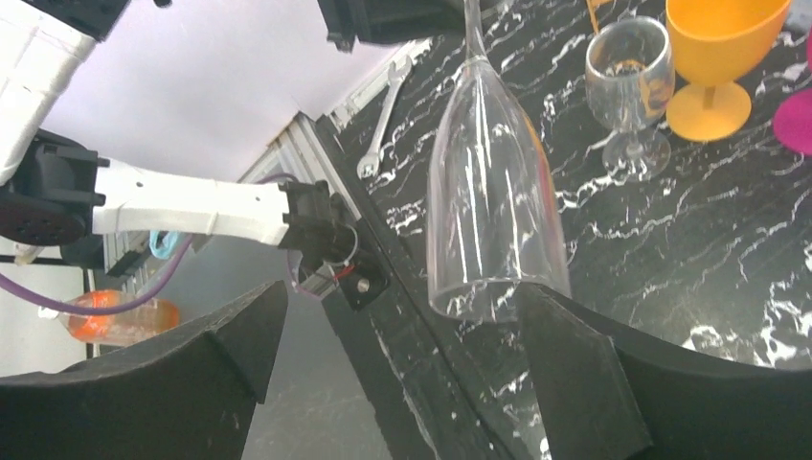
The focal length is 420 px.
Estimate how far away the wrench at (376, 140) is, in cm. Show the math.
Real size ≈ 20.0 cm
Opposite edges: (364, 179), (400, 69)
Size in the image = sqrt((400 - 364)^2 + (179 - 69)^2) = 116 px
Distance from the camera = focal length * real size / size in the image = 420 * 20.0 / 116 = 72.4 cm
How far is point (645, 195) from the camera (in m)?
0.451
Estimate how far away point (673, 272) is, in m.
0.415
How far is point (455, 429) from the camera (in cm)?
47.6
